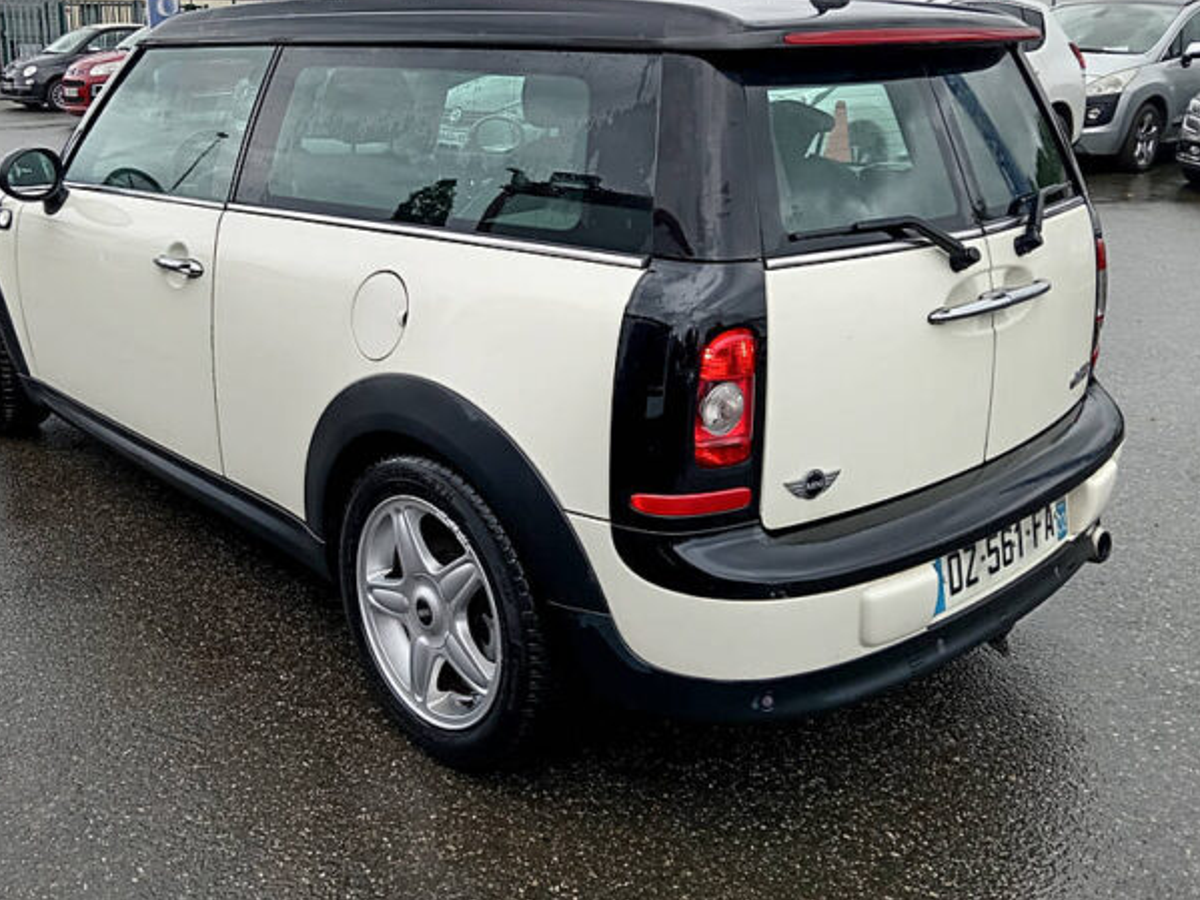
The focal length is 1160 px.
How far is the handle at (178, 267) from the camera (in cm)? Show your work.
Endpoints: (154, 258), (204, 272)
Physical span ≈ 12.1 cm
Apparent span = sqrt((204 - 154)^2 + (272 - 258)^2) = 52 px
Depth = focal length * physical span / apparent span = 1160 * 12.1 / 52 = 269.9 cm
